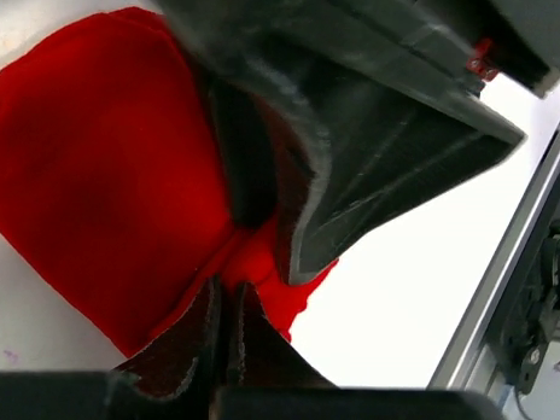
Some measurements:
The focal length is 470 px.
Query: Which one is more in the foreground, the red sock at (97, 208) or the point at (494, 240)?
Result: The red sock at (97, 208)
Query: How far would I have to move to get from the red sock at (97, 208) to the point at (438, 379) in a straight line?
Result: 22.5 centimetres
Query: What distance separates the point at (508, 290) from the camera?
Result: 32.6 centimetres
Query: Does the camera see the point at (438, 379) from a shorter distance than the point at (216, 270)? Reply YES or NO.
Result: NO
Query: How far away does the point at (111, 121) sit from the point where this was shot?
Result: 14.4 centimetres
